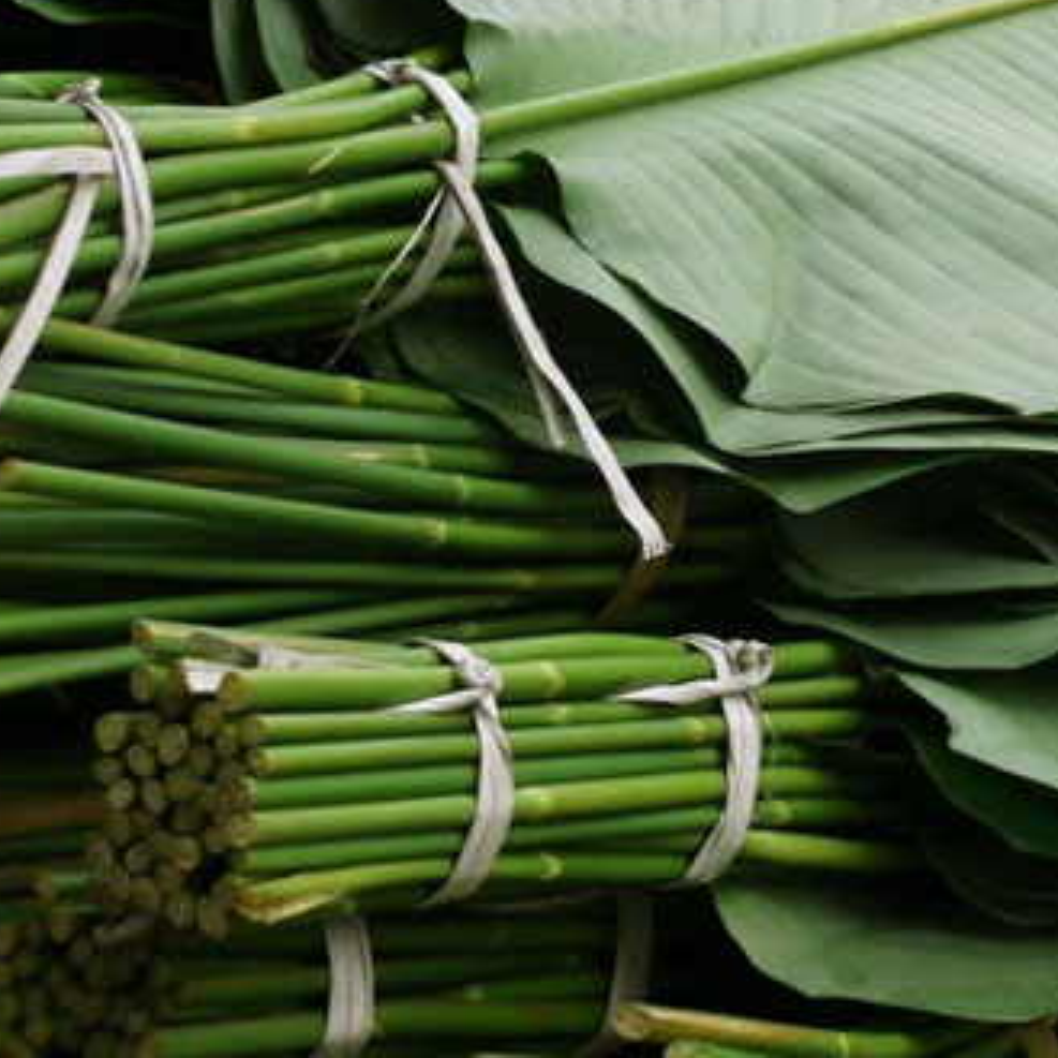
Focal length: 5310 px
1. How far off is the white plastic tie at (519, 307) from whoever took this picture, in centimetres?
167.8 centimetres
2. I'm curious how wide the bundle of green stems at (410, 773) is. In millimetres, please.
74 millimetres
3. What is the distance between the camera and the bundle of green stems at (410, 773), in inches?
61.6 inches
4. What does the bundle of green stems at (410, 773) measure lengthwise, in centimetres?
22.6 centimetres
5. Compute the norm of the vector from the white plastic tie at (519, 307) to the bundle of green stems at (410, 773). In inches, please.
6.9 inches
